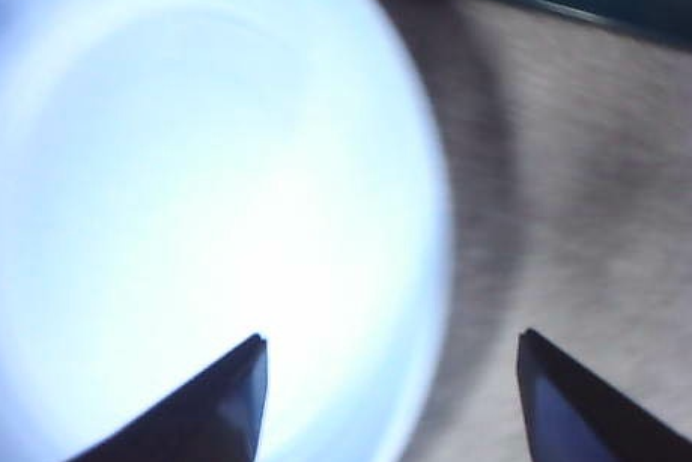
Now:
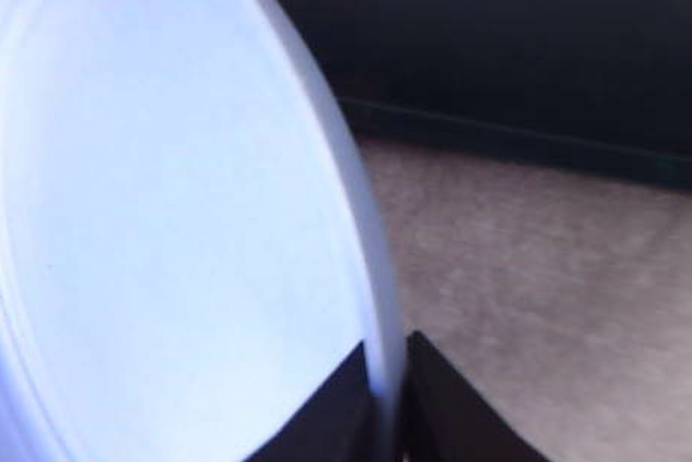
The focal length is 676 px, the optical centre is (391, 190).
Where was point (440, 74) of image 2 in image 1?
out of view
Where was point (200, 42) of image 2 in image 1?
out of view
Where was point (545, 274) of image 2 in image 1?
[567, 173]
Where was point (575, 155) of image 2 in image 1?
[636, 9]
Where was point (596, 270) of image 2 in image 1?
[640, 173]
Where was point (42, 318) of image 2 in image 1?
out of view
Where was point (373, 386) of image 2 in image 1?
on the gripper
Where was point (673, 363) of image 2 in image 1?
out of view
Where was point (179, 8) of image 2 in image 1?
out of view
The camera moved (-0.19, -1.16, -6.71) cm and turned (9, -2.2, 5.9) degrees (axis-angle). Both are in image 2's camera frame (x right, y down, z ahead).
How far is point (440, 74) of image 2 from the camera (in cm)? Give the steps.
Match in image 1: out of view, so can't triangulate
Depth: about 26.1 cm
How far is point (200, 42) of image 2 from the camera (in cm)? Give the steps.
Match in image 1: out of view, so can't triangulate
Depth: about 13.2 cm
